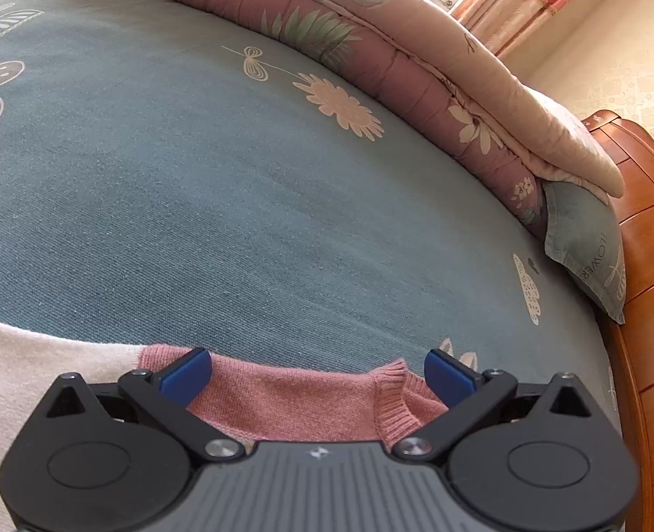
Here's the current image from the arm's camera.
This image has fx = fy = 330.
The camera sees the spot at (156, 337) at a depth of 143 mm.
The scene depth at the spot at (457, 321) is 289 mm.
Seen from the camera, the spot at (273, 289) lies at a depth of 198 mm.
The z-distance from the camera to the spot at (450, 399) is 113 mm.
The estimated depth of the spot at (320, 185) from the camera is 285 mm.
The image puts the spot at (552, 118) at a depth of 530 mm.
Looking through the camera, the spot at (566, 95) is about 1308 mm away.
